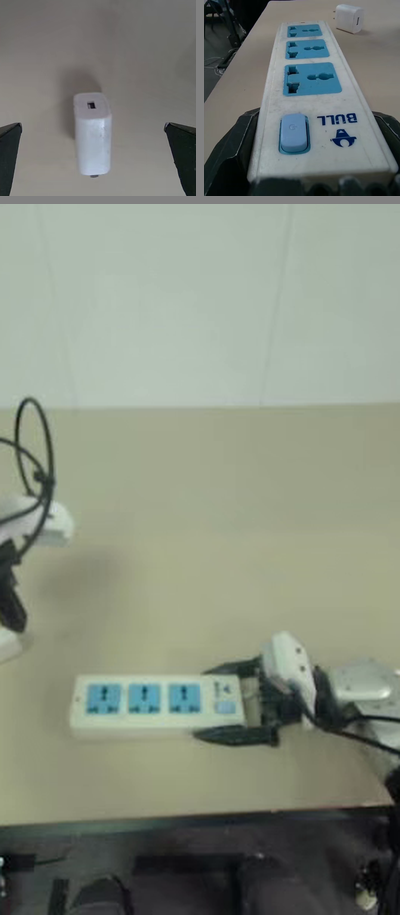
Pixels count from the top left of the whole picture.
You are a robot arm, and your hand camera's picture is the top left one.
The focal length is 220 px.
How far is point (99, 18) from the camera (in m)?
0.128
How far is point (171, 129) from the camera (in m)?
0.097
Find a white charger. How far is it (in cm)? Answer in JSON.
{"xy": [93, 134], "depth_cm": 12.9}
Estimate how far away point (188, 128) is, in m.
0.092
